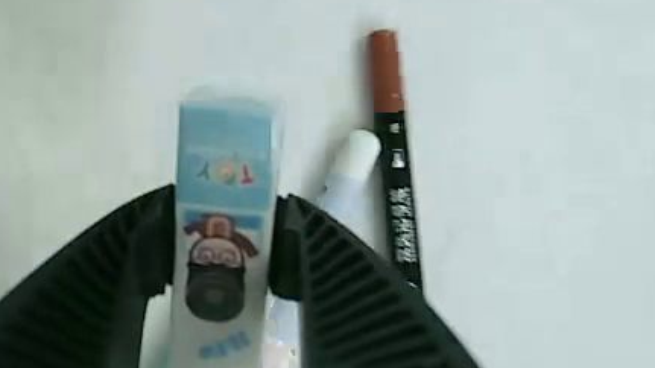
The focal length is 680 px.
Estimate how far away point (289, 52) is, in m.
0.21
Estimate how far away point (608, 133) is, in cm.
22.5
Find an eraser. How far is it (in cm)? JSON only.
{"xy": [230, 137], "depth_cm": 12.7}
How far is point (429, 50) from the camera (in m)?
0.22
